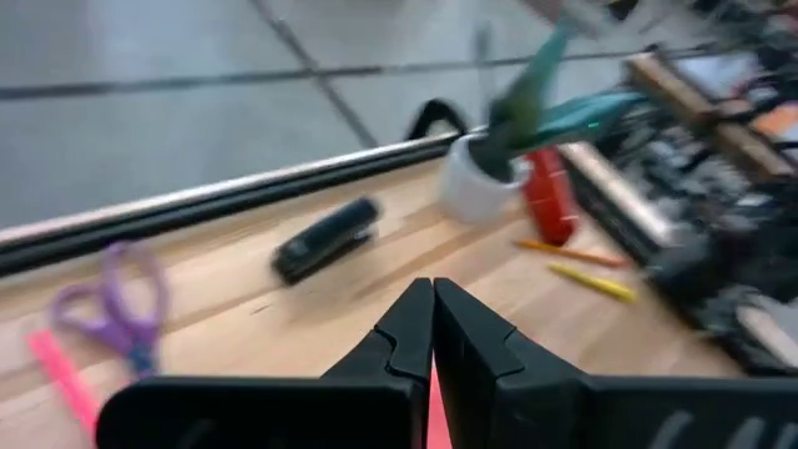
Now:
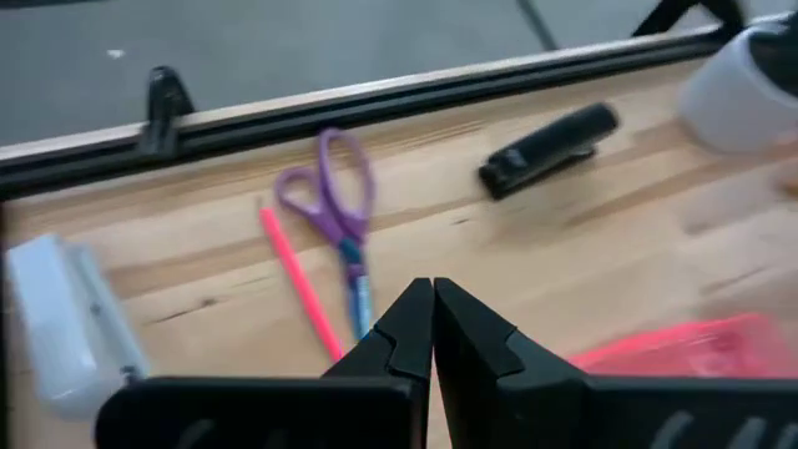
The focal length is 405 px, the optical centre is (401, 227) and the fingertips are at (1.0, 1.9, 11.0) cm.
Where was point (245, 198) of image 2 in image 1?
[16, 324]
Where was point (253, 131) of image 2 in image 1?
[33, 252]
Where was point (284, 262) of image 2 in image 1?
[61, 384]
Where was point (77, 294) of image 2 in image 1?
out of view
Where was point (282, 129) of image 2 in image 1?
[61, 248]
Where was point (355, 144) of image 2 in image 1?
[146, 254]
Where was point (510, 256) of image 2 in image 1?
[308, 332]
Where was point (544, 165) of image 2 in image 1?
[325, 250]
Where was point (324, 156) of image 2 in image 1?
[110, 270]
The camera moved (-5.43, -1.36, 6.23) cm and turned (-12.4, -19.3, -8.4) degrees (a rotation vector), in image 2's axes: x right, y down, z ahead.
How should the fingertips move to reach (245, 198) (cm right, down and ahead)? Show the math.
Same point in image 1: (16, 324)
Lens distortion: small, but there's too little parallax to triangulate reliably
Depth by eye ≈ 31.9 cm
Right of the camera = (x − centre x) × depth ÷ focal length = (245 − 401) × 31.9 ÷ 405 = -12.3 cm
Down from the camera = (y − centre y) × depth ÷ focal length = (198 − 227) × 31.9 ÷ 405 = -2.3 cm
Offset = (right, down, depth) − fingertips = (-12.3, -2.3, 31.9) − (1.0, 1.9, 11.0) = (-13.3, -4.2, 20.9) cm
Between the fingers? no
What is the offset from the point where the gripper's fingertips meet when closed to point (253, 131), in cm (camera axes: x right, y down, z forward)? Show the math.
Same point in image 1: (33, 252)
Lens distortion: small, but there's too little parallax to triangulate reliably
Depth by eye ≈ 32.4 cm
Right of the camera = (x − centre x) × depth ÷ focal length = (253 − 401) × 32.4 ÷ 405 = -11.8 cm
Down from the camera = (y − centre y) × depth ÷ focal length = (131 − 227) × 32.4 ÷ 405 = -7.7 cm
Offset = (right, down, depth) − fingertips = (-11.8, -7.7, 32.4) − (1.0, 1.9, 11.0) = (-12.8, -9.6, 21.4) cm
Between the fingers? no
